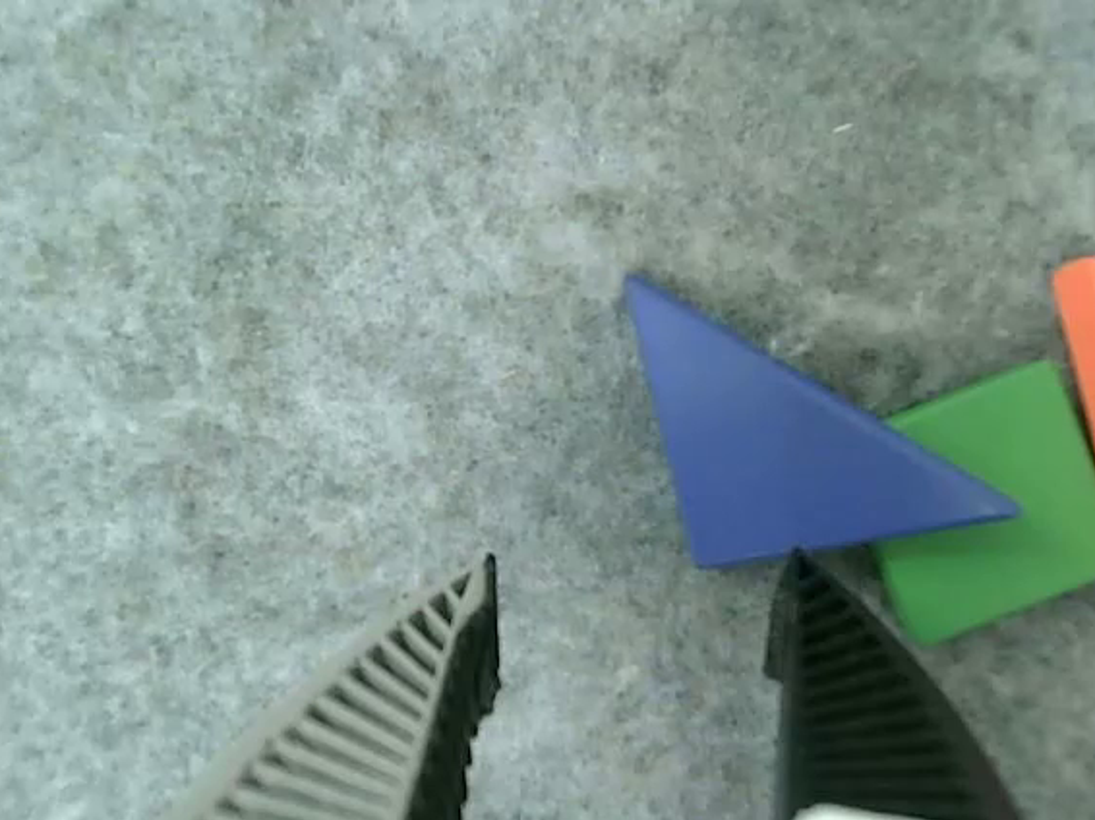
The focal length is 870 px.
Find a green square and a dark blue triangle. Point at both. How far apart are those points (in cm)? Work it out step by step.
Green square: at (1008, 426), depth ≈ 13.6 cm
Dark blue triangle: at (780, 468), depth ≈ 13.2 cm
Offset in the image plane ≈ 3.7 cm
Depth offset = 13.6 - 13.2 = 0.4 cm
Straight-line distance = sqrt(offset in the image plane^2 + depth offset^2) = sqrt(3.7^2 + 0.4^2) = 3.7 cm
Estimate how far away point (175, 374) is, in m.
0.149
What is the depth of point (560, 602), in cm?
15.0
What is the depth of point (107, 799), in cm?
15.4
